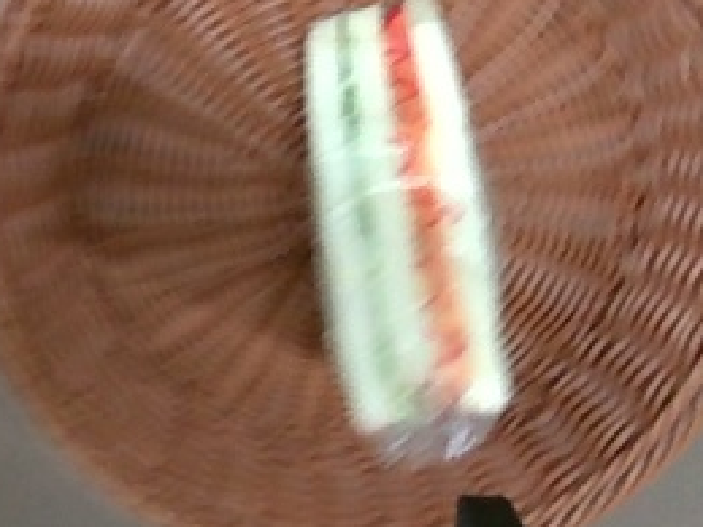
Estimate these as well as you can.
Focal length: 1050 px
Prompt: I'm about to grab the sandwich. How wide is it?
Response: roughly 0.055 m

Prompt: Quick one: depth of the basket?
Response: roughly 0.415 m

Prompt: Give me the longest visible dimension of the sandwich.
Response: roughly 0.156 m

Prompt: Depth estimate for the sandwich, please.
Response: roughly 0.325 m

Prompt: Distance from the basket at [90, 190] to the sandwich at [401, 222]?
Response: roughly 0.141 m

